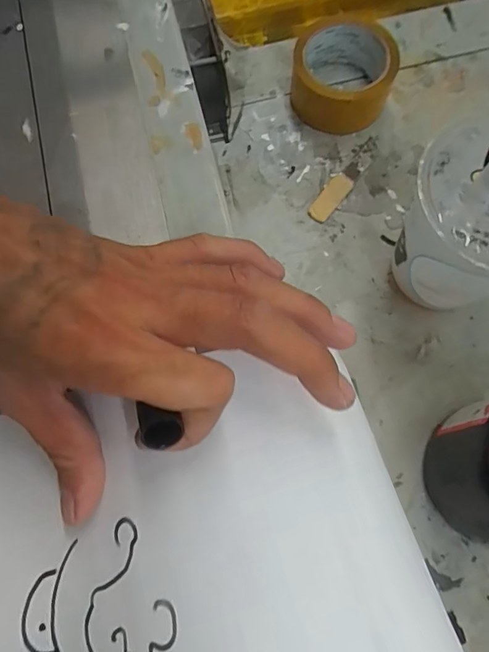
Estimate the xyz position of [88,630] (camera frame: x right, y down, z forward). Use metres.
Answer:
(-0.066, 0.129, 0.199)

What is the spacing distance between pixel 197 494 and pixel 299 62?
0.430 metres

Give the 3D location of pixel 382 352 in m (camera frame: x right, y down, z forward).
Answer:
(0.122, 0.023, 0.414)

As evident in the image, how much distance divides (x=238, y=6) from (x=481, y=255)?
592 millimetres

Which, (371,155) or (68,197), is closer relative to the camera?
(68,197)

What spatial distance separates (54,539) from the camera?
0.693 feet

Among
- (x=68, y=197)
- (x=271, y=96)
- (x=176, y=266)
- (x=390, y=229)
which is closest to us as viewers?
(x=176, y=266)

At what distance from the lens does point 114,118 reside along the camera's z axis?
0.878 ft

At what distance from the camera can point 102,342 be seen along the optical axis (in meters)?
0.163

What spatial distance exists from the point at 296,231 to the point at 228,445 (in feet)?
0.926

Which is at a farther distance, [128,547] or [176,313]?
[128,547]

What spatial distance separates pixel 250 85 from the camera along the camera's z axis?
0.499m

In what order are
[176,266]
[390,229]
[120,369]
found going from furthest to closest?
[390,229]
[176,266]
[120,369]

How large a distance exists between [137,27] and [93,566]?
301 millimetres

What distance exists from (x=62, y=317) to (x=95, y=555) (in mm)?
113

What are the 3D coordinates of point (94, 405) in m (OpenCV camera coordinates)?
(-0.069, 0.037, 0.215)

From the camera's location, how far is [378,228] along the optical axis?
44.7 centimetres

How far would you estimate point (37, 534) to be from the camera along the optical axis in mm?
212

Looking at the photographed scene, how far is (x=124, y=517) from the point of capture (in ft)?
0.678

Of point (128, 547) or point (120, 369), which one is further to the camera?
point (128, 547)

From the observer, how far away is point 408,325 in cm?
41.8

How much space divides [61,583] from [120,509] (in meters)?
0.041

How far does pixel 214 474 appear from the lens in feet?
0.694
